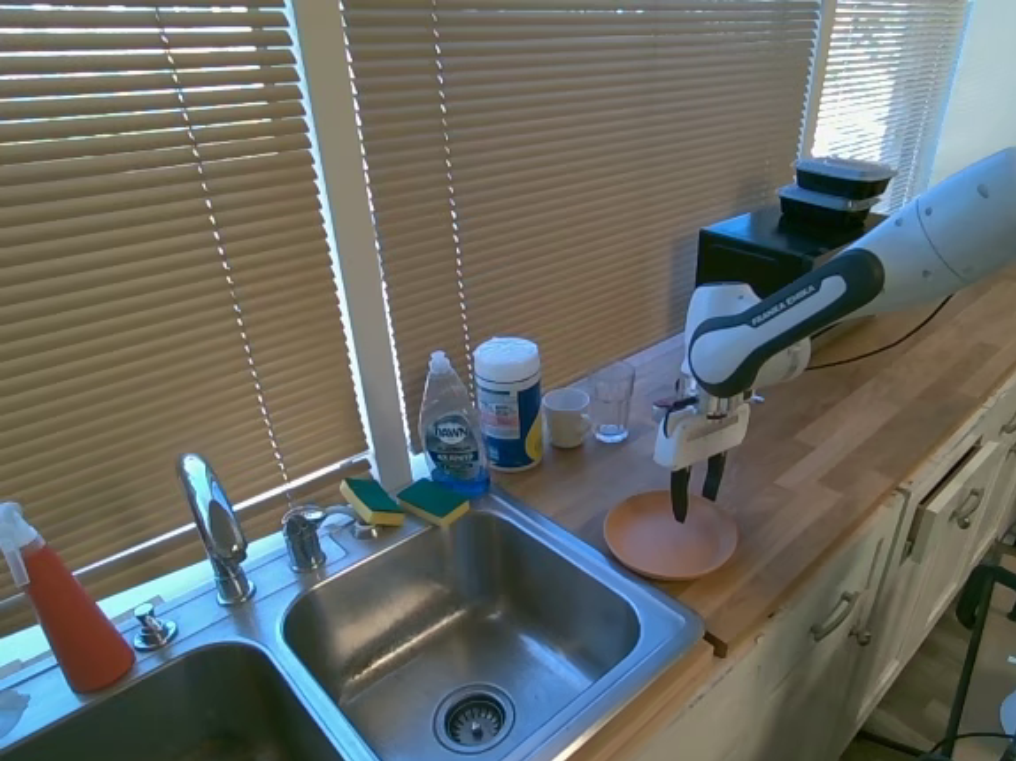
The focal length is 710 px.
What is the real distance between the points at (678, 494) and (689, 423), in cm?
12.0
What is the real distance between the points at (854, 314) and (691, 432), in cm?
29.3
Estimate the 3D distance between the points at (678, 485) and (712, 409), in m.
0.12
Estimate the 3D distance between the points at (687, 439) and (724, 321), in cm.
20.0
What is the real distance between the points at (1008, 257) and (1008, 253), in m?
0.006
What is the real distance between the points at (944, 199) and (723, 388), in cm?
30.2
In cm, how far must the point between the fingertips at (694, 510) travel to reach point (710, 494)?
4.0
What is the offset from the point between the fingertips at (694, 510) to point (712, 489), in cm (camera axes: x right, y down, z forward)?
3.0, -3.1, 1.4
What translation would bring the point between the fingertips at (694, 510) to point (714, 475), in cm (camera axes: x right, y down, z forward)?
3.1, -5.4, 0.7
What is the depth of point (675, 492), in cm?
104.1
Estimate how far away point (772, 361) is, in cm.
86.9
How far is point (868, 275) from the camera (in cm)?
73.7
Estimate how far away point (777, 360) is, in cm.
87.6
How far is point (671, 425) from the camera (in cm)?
96.9
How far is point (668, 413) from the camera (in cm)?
96.1
